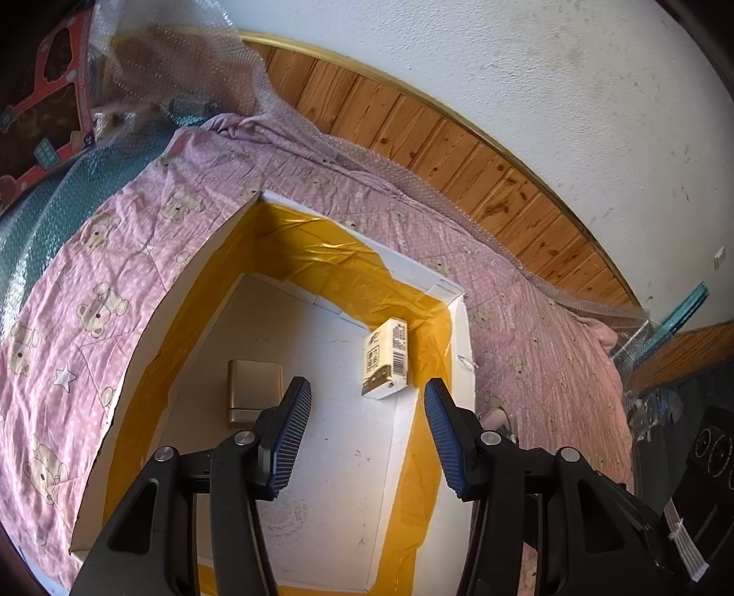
Query: what length is the cream carton at 388,362
A) 174 mm
B) 82 mm
Result: B
Query: What depth would a depth sensor at the camera report for the cream carton at 388,362?
A) 490 mm
B) 270 mm
Result: B
Query: Which is further into the scene, the white foam box at 415,268 or the gold case at 255,390?
A) the white foam box
B) the gold case
Result: A
